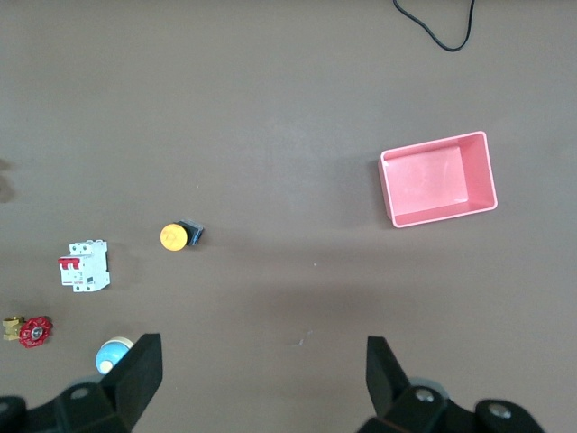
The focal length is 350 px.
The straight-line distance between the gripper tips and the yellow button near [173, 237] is 37 centimeters.
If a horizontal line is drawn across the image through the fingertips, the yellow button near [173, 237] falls above it.
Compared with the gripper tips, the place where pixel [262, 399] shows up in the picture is lower.
